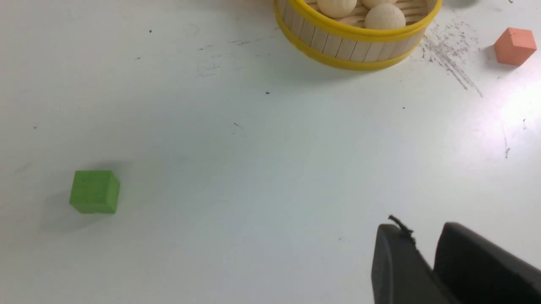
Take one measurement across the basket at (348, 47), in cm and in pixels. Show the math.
True span ≈ 18.1 cm
Edge pixels: (285, 35), (423, 35)
Span in pixels = 423 - 285 = 138 px
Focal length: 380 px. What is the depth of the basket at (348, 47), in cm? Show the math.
Depth = focal length × true span / span in pixels = 380 × 18.1 / 138 = 49.8 cm
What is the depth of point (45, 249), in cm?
37.9
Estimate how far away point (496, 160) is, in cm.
47.5
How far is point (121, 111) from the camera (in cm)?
45.6
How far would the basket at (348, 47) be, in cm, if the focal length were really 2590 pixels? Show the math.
Depth = focal length × true span / span in pixels = 2590 × 18.1 / 138 = 339.7 cm
